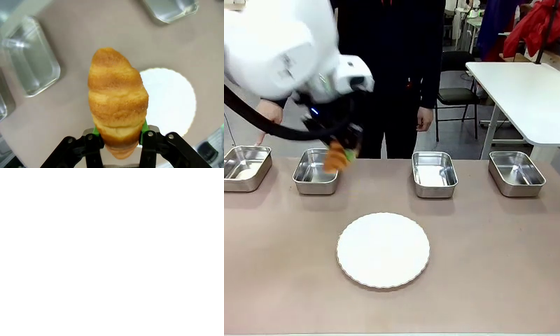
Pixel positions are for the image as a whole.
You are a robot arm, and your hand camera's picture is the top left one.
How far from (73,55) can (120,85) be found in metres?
0.239

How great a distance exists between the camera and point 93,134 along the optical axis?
0.106 meters

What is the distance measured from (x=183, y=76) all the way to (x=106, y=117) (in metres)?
0.277

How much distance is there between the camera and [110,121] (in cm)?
10.4

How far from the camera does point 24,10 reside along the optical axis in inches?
11.00

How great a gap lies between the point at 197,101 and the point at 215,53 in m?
0.155

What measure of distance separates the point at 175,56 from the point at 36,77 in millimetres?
378

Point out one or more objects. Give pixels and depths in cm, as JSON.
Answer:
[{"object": "bread", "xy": [117, 98], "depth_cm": 10.2}]

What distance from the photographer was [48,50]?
29.8cm

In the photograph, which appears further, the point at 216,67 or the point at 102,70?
the point at 216,67

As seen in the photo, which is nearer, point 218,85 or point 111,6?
point 111,6

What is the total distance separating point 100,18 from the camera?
28.0cm

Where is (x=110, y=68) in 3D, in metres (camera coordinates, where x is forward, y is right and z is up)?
(0.101, -0.001, 0.014)

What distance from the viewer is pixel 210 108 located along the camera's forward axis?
0.309 m

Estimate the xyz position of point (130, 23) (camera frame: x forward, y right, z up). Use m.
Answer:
(0.280, 0.044, 0.152)

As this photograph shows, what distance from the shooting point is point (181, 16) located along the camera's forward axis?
249 mm

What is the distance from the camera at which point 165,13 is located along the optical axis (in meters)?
0.267

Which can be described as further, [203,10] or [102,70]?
[203,10]
